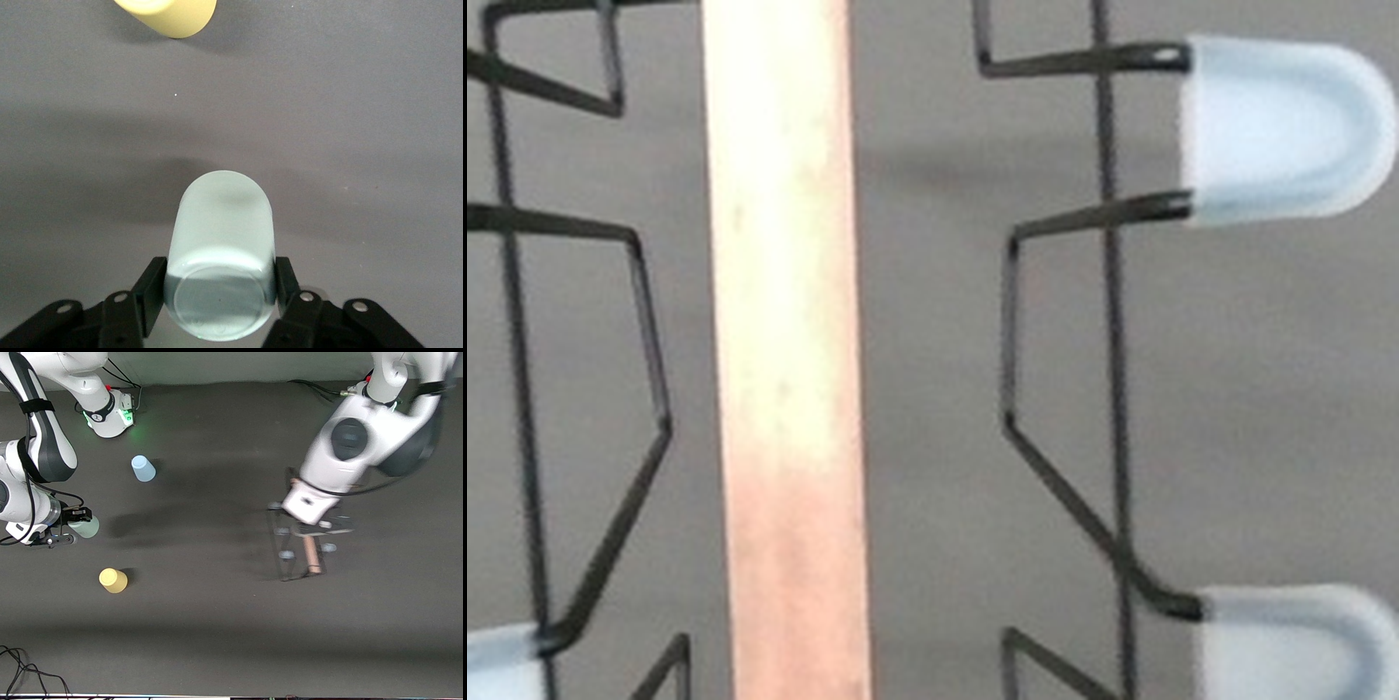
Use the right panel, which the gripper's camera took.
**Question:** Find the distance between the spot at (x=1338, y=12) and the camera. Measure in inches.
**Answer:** ~16.6 in

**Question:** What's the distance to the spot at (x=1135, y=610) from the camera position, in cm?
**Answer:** ~43.3 cm

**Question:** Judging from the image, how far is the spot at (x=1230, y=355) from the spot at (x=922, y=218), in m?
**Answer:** ~0.105 m

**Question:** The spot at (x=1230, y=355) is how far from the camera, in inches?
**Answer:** ~16.9 in

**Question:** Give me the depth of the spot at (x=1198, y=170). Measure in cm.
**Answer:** ~15.3 cm

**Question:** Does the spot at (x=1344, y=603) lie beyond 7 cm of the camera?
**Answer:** yes

